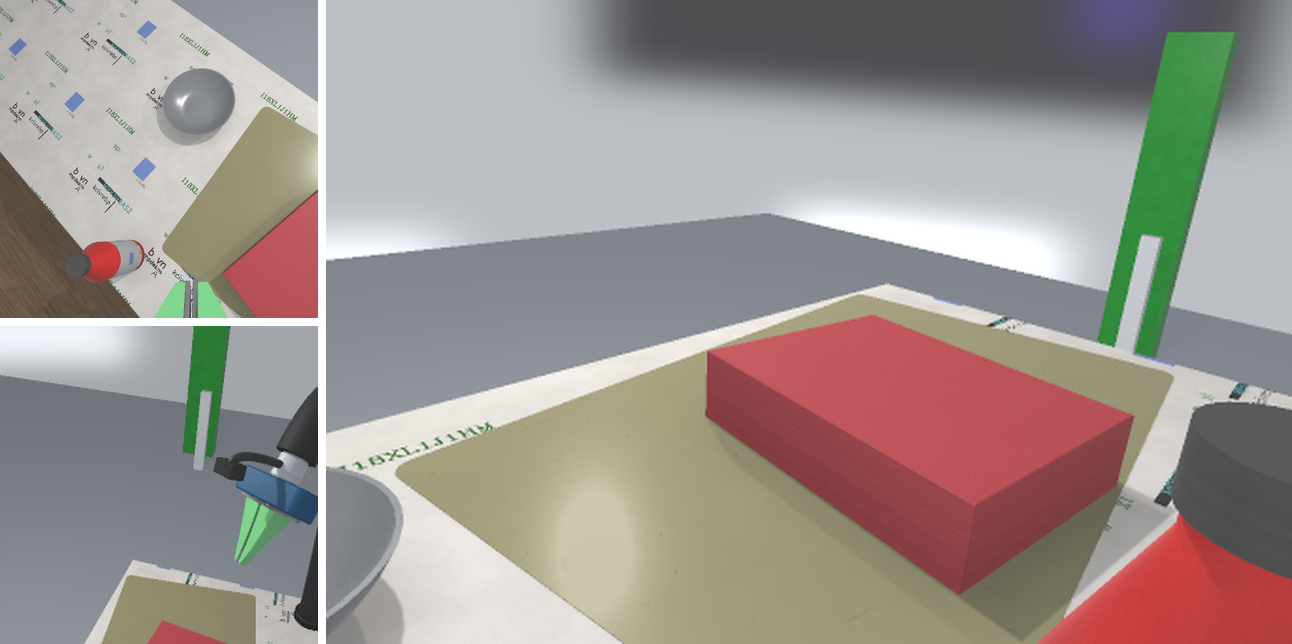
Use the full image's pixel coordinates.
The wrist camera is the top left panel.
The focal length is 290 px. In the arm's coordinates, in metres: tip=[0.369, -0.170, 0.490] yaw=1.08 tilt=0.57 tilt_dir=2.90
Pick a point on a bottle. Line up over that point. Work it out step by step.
Bottle: pixel (106, 260)
Where the gripper would land: (231, 248)
Error right in the picture ≈ -0.180 m
Error up in the picture ≈ -0.010 m
Picture right, in the arm's axes = (cos(yaw), sin(yaw)) = (cos(1.08), sin(1.08)) = (0.471, 0.882)
Picture up, in the arm's axes = (-sin(yaw), cos(yaw)) = (-0.882, 0.471)
Move = error right * picture right + error up * picture up = -0.180 * (0.471, 0.882) + (-0.010) * (-0.882, 0.471) = (-0.076, -0.163) m
Target = tip + move = (0.369, -0.170) + (-0.076, -0.163) = (0.293, -0.333) m
Length of the move = sqrt((-0.076)^2 + (-0.163)^2) = 0.180 m
Lined up to begin with (within 0.02 m)? 0.180 >= 0.02, so no
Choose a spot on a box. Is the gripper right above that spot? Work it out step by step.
Box: pixel (315, 264)
Where the gripper would land: (231, 248)
Error right in the picture ≈ 0.137 m
Error up in the picture ≈ -0.024 m
Picture right, in the arm's axes = (cos(yaw), sin(yaw)) = (cos(1.08), sin(1.08)) = (0.471, 0.882)
Picture up, in the arm's axes = (-sin(yaw), cos(yaw)) = (-0.882, 0.471)
Move = error right * picture right + error up * picture up = 0.137 * (0.471, 0.882) + (-0.024) * (-0.882, 0.471) = (0.086, 0.110) m
Target = tip + move = (0.369, -0.170) + (0.086, 0.110) = (0.455, -0.060) m
Length of the move = sqrt(0.086^2 + 0.110^2) = 0.140 m
Lined up (within 0.02 m)? 0.140 >= 0.02, so no
